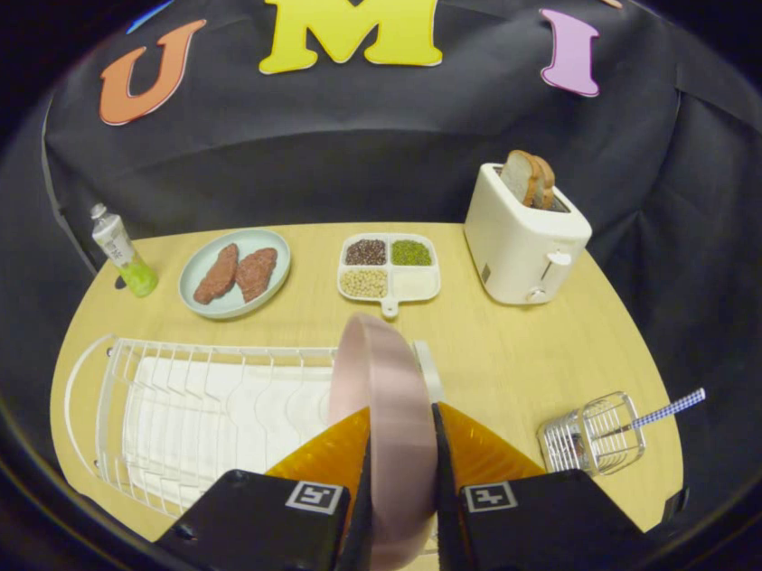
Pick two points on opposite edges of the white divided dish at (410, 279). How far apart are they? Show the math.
Actual span ≈ 17.0 cm
Opposite edges: (336, 276), (439, 276)
Span in pixels = 439 - 336 = 103 px
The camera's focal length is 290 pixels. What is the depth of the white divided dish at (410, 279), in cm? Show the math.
Distance from the camera = focal length · actual span / span in pixels = 290 · 17.0 / 103 = 47.9 cm
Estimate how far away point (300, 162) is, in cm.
52.1
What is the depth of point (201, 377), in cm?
31.1
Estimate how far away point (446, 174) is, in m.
0.60
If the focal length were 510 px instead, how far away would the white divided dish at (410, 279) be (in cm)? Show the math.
Distance from the camera = focal length · actual span / span in pixels = 510 · 17.0 / 103 = 84.2 cm
